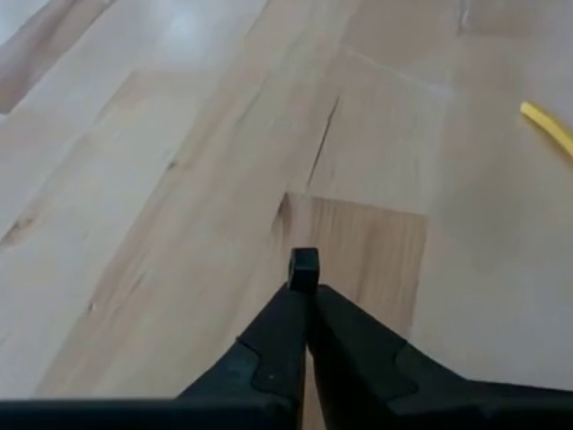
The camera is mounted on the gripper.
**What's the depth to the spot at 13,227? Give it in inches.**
Somewhere near 6.6 inches.

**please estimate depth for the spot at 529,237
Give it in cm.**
Roughly 14.1 centimeters.

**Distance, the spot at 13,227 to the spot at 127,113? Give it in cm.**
Around 6.8 centimeters.

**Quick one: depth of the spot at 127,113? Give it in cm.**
Depth: 20.1 centimeters.

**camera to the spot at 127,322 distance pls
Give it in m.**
Depth: 0.137 meters.

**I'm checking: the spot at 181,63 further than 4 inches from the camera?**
yes

